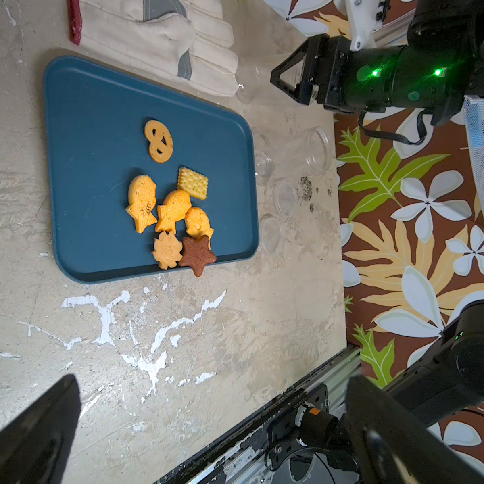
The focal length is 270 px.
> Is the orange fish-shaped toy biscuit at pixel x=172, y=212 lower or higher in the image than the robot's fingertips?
Higher
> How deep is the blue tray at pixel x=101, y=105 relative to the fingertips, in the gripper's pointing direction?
27.2 cm
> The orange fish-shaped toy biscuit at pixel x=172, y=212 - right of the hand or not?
No
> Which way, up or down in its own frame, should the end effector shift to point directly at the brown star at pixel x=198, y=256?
Down
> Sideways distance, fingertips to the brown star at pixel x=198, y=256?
Left by 2.0 cm
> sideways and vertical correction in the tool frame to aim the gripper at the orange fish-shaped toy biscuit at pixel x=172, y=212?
Left by 5.3 cm; down by 3.8 cm
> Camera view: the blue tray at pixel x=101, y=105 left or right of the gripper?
Left
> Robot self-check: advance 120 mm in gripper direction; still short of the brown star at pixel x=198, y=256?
Yes
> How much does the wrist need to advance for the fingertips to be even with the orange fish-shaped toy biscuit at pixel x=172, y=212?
25.7 cm
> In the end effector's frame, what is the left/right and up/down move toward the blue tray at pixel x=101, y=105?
Left by 12.6 cm; up by 7.7 cm
